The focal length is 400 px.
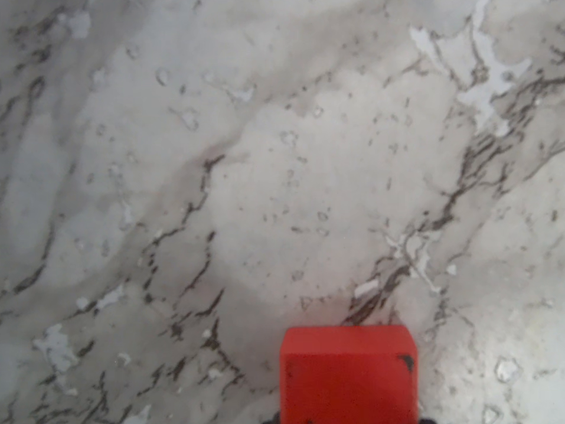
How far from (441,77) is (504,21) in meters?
0.019

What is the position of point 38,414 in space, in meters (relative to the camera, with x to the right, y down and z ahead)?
(-0.058, 0.046, 0.106)

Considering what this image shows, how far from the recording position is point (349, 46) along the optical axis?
0.091m

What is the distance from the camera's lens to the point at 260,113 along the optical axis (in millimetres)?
94

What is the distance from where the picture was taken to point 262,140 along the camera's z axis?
9.5 centimetres

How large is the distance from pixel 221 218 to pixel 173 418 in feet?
0.159

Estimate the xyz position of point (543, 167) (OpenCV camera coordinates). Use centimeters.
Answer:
(6.4, -1.0, 8.8)

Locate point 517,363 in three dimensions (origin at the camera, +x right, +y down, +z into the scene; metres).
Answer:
(0.060, 0.036, 0.093)

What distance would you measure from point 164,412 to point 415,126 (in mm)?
90

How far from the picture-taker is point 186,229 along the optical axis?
0.322ft

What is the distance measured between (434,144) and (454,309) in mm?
38

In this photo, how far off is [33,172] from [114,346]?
0.042 metres

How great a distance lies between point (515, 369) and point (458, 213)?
1.60 inches

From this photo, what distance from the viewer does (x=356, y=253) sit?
0.095 meters

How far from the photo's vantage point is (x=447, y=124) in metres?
0.090

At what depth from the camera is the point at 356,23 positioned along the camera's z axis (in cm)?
9.0

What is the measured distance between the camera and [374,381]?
0.257ft

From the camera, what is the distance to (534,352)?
0.092 m
